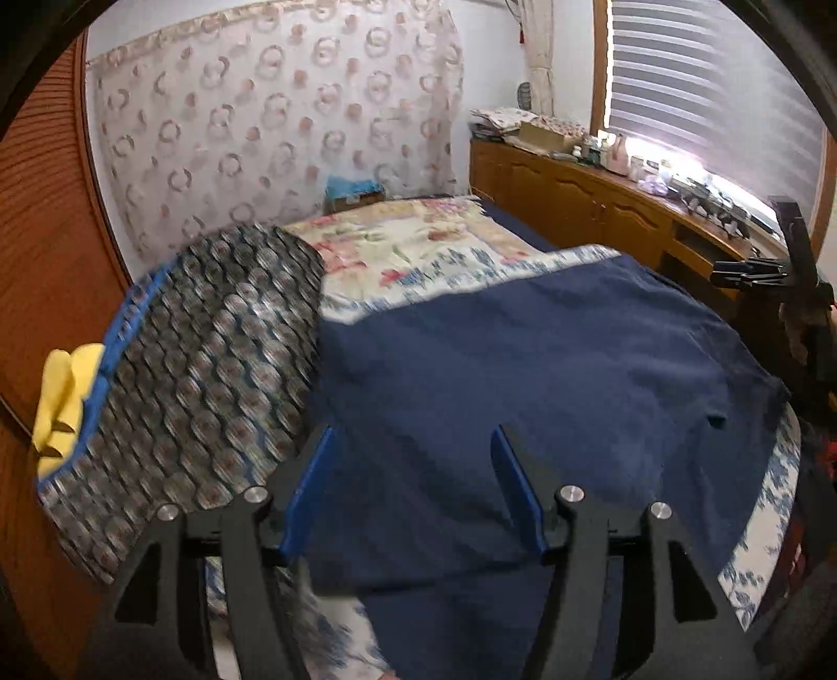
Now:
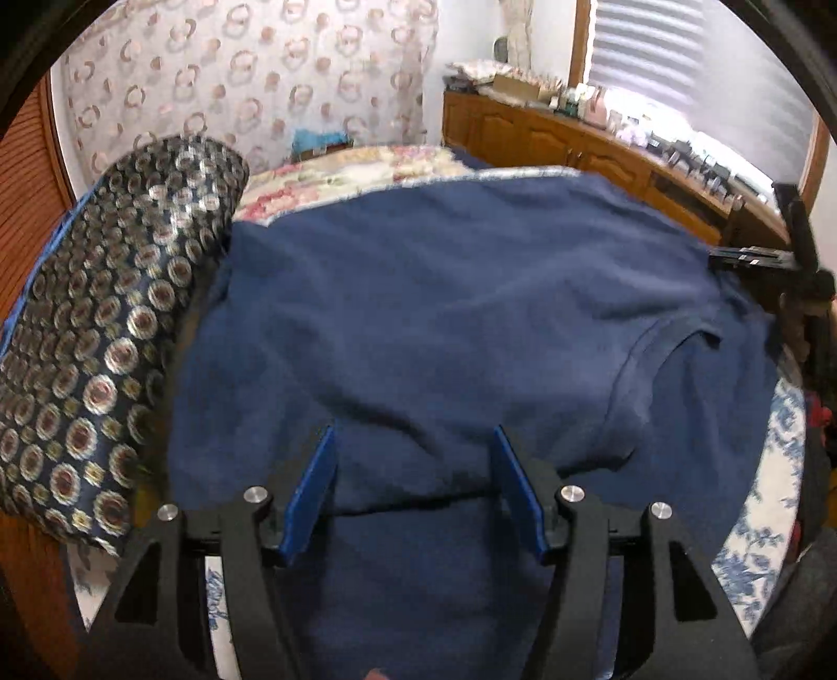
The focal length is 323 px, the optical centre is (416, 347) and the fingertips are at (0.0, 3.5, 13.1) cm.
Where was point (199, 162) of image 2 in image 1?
[282, 262]
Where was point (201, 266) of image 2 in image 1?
[310, 382]
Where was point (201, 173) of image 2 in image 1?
[287, 275]
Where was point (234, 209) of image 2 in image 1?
[317, 307]
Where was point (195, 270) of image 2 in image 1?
[310, 389]
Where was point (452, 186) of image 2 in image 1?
[506, 287]
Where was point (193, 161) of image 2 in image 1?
[276, 261]
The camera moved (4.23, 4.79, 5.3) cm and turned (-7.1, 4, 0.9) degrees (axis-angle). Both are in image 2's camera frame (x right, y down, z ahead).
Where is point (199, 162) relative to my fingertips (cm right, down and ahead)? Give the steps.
In image 1: (282, 262)
Lens distortion: too large to triangulate
Depth by eye: about 18.8 cm
Right of the camera: about -18.0 cm
Down from the camera: about -15.2 cm
Offset = (right, down, depth) - fingertips = (-18.0, -15.2, 18.8) - (0.0, 3.5, 13.1) = (-18.0, -18.7, 5.7) cm
Between the fingers? no
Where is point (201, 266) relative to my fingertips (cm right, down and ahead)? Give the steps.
In image 1: (310, 382)
Lens distortion: too large to triangulate
Depth by eye: about 16.6 cm
Right of the camera: about -13.6 cm
Down from the camera: about -5.1 cm
Offset = (right, down, depth) - fingertips = (-13.6, -5.1, 16.6) - (0.0, 3.5, 13.1) = (-13.6, -8.6, 3.5) cm
Between the fingers? no
